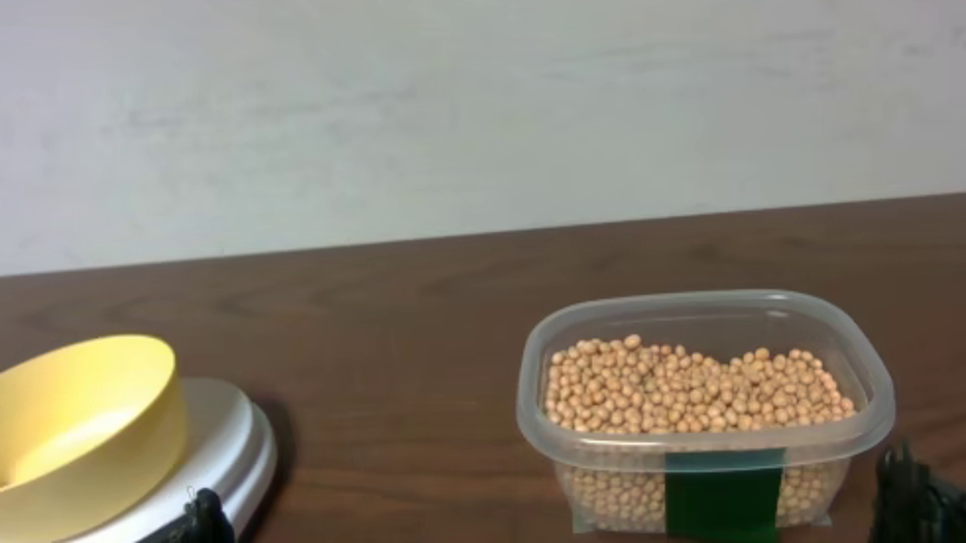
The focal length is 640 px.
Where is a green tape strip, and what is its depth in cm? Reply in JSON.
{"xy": [721, 502], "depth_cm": 27.2}
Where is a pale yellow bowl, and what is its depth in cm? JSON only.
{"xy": [2, 461], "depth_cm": 32.1}
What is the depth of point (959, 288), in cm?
44.3
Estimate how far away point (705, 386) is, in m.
0.297
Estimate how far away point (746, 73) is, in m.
0.536
